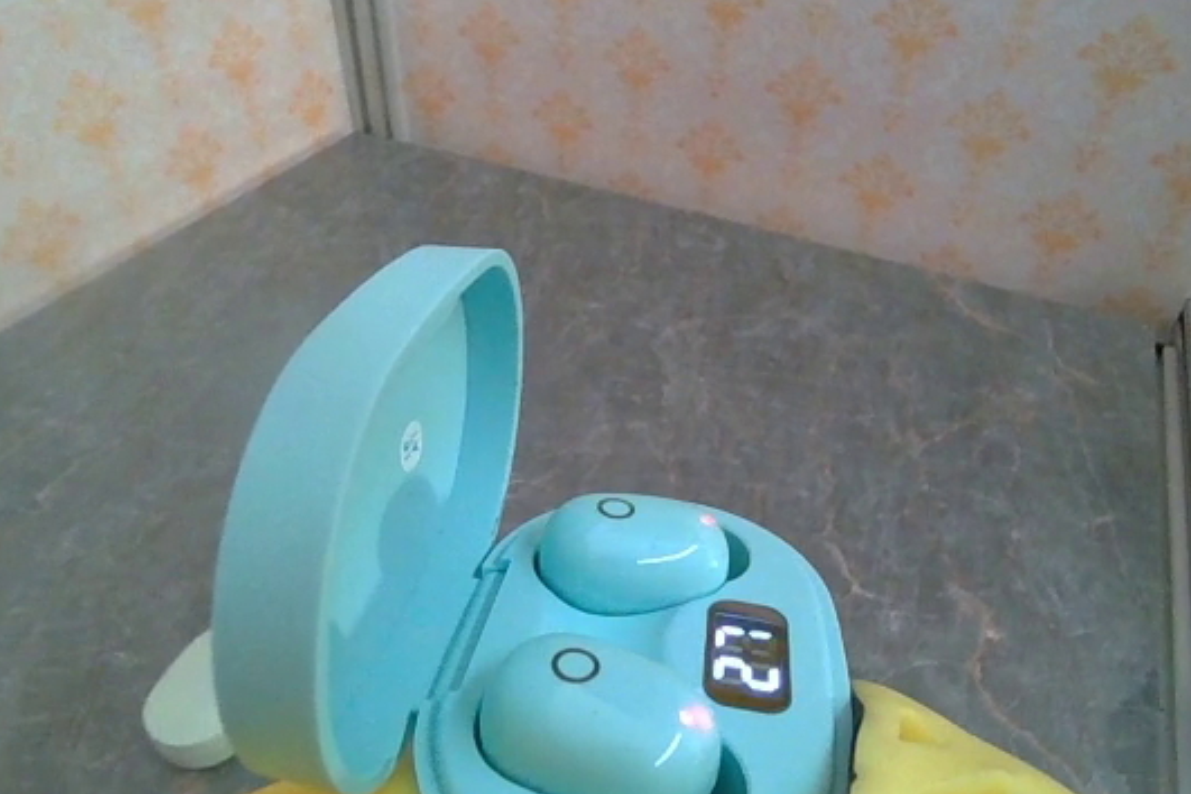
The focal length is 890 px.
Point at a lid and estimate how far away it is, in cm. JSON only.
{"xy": [335, 541], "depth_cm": 5.7}
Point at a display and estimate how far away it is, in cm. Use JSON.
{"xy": [748, 635], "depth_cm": 9.0}
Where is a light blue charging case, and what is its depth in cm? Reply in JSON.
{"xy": [368, 606], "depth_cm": 8.4}
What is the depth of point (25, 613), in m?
0.409
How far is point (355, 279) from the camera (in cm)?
63.6
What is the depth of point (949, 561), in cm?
45.3
